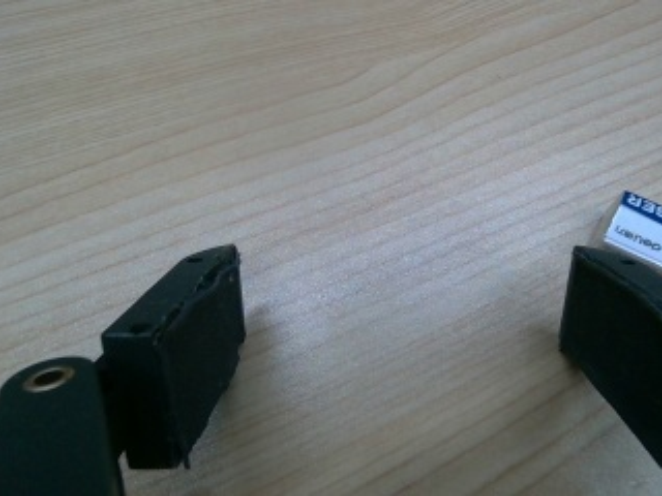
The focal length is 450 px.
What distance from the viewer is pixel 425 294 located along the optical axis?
4.25 inches

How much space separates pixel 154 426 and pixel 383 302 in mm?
57

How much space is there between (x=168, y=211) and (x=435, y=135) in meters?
0.079

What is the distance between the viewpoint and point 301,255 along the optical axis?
0.115 m

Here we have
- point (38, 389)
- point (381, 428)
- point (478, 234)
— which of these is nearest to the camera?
point (38, 389)

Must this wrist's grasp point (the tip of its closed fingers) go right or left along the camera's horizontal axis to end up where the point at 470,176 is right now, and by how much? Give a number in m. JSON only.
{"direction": "right", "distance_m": 0.023}

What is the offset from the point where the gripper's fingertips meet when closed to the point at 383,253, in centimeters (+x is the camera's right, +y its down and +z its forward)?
(-0.3, -0.6, 0.1)

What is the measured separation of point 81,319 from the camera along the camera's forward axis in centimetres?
11.0

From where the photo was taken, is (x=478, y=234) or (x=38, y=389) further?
(x=478, y=234)

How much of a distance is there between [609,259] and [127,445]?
0.086m

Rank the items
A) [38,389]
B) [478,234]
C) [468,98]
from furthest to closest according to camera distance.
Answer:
1. [468,98]
2. [478,234]
3. [38,389]

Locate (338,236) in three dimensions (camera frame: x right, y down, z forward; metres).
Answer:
(0.002, -0.003, 0.117)

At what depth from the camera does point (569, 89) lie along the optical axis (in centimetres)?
13.8

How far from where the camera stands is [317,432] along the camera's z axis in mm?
95

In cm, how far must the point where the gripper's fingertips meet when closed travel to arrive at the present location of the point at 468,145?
4.7

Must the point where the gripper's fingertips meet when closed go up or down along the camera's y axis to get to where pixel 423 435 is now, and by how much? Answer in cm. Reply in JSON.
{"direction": "down", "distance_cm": 3.2}

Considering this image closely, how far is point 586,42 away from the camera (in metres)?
0.149

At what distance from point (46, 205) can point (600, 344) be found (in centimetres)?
13.8

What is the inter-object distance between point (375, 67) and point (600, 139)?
0.073 meters

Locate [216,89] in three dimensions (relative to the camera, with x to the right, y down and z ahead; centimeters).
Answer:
(-3.6, -5.0, 14.5)

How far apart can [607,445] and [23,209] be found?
154 mm

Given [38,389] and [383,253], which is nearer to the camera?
[38,389]

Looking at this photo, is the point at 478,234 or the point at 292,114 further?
the point at 292,114

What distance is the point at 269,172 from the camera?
12.8cm

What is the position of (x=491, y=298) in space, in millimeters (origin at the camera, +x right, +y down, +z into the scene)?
(39, 12, 106)

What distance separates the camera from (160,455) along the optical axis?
68mm

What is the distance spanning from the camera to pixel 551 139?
12.9 cm
